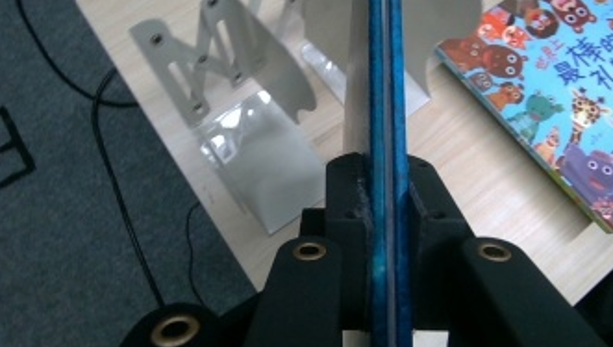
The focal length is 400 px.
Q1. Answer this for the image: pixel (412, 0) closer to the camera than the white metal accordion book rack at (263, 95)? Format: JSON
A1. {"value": true}

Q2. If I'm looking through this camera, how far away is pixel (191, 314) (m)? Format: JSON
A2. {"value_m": 0.064}

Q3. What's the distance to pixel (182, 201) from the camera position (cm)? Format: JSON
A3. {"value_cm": 105.5}

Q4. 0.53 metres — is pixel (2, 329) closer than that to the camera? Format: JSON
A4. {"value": false}

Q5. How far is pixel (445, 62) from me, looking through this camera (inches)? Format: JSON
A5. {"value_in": 16.7}

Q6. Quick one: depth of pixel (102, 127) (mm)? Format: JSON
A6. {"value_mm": 1110}

